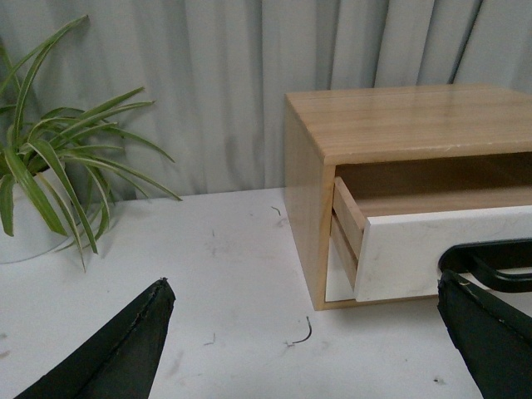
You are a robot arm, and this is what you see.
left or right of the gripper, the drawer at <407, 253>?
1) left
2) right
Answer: 2) right
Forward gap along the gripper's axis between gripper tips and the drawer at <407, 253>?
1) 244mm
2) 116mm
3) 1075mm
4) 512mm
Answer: 2) 116mm
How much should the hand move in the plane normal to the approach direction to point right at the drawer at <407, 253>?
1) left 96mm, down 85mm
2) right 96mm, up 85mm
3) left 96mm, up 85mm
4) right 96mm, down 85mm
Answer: 4) right 96mm, down 85mm
